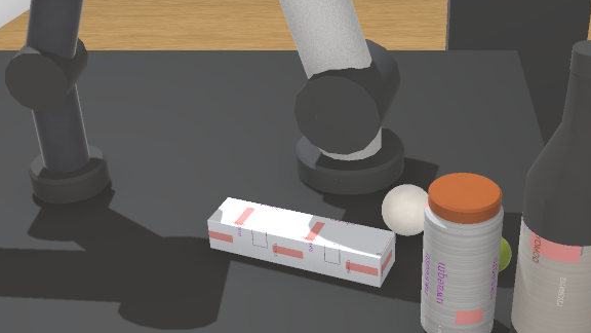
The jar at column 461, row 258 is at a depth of 75 cm.
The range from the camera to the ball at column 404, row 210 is 92 cm.
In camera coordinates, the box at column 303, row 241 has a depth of 89 cm.
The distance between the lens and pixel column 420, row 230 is 94 cm.
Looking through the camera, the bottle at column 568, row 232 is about 68 cm away.
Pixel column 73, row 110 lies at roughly 101 cm from the camera.
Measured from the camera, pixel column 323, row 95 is 98 cm away.
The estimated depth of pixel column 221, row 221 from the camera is 93 cm.
